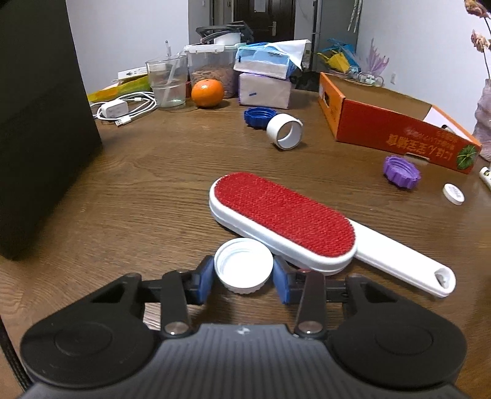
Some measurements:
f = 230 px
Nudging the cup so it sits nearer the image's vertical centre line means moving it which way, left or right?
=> Right
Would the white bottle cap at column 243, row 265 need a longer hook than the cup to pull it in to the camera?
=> No
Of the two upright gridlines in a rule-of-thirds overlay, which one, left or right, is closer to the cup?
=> Left
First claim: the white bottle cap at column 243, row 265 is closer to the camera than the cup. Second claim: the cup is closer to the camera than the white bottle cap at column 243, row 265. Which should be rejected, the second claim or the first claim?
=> The second claim
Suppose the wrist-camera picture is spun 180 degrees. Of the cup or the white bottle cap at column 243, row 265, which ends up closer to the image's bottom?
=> The cup
